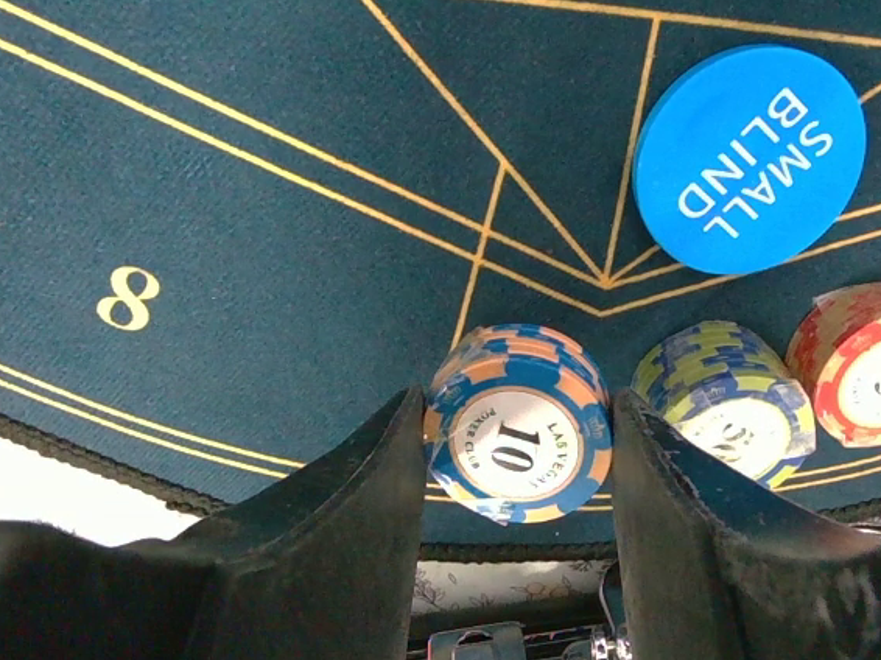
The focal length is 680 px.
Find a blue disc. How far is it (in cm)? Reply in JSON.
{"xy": [751, 136], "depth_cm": 14.0}
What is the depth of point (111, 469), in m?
0.177
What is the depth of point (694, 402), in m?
0.154
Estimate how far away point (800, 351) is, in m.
0.169
